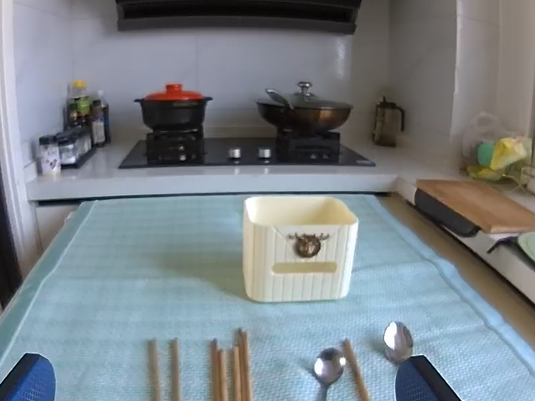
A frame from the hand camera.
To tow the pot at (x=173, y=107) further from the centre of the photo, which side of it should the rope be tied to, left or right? Left
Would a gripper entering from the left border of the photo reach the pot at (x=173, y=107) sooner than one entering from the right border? Yes
